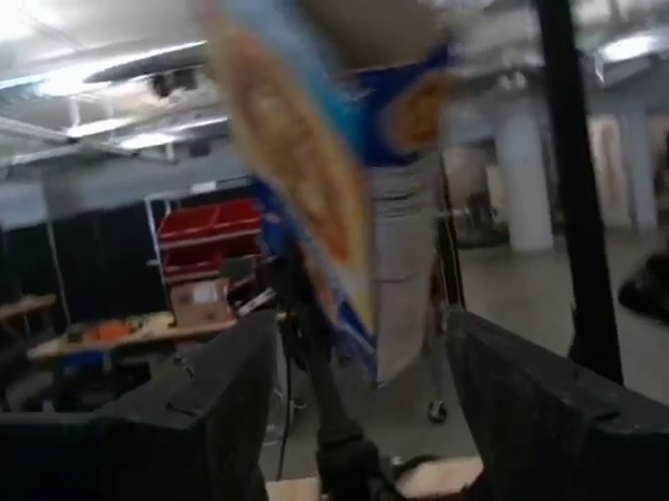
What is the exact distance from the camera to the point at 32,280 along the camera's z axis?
14.860 ft

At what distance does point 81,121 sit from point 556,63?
17.270 feet

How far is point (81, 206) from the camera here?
4.734m

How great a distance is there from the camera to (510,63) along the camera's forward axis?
497.3 cm

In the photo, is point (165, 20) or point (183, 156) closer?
point (165, 20)

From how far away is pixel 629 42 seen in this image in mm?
4840

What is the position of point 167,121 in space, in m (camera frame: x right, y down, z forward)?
(-1.812, -1.402, 4.885)

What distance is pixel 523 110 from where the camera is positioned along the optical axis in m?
5.248

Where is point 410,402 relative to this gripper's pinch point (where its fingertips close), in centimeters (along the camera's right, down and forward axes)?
(49.3, 99.0, 286.5)

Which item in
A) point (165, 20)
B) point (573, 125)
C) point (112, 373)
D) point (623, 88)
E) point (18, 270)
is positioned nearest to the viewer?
point (573, 125)

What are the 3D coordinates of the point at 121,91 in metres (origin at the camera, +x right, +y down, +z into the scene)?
(-2.278, -1.710, 4.797)

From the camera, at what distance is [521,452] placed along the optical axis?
0.247ft

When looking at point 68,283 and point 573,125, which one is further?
point 68,283

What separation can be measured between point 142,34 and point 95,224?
198.3cm

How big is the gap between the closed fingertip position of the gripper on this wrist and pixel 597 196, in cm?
56.1

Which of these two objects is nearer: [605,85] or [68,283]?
[68,283]

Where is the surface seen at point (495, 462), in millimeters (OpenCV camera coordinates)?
(30, 40, 84)

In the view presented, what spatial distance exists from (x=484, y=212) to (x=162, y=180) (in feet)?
12.183

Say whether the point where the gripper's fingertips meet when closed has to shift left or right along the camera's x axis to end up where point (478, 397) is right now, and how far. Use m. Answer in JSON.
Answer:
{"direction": "right", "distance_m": 0.020}

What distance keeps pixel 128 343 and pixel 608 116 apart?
5.415 meters

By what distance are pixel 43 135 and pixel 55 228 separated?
966 mm

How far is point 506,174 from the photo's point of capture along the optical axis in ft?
17.545

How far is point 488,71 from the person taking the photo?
205.04 inches

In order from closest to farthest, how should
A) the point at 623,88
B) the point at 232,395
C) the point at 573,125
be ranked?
the point at 232,395 → the point at 573,125 → the point at 623,88

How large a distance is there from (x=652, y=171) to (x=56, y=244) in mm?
6476

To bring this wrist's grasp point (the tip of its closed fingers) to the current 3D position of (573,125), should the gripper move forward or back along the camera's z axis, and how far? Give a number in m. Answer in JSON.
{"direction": "forward", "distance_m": 0.437}

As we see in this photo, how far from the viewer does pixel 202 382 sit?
0.068m
